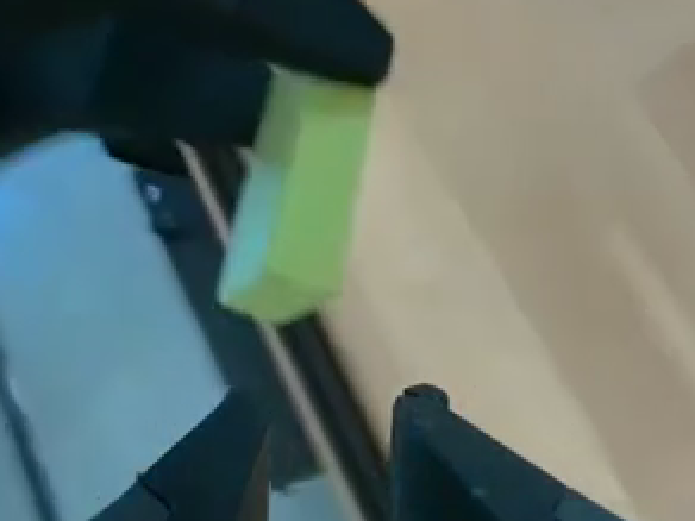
est. distance the surface at (446, 115) to the surface at (515, 141)	1.6 inches.
distance from the surface at (10, 193) to the surface at (341, 453)	68.7 inches.
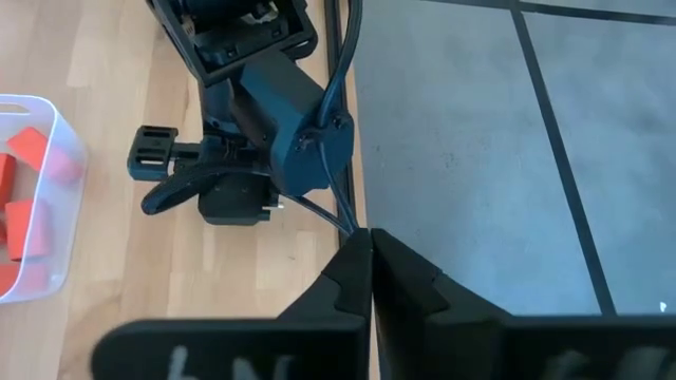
est. distance the surface at (507, 205) to the surface at (367, 50)	36.3 inches.
distance from the surface at (631, 247) to the surface at (626, 35)	51.5 inches.
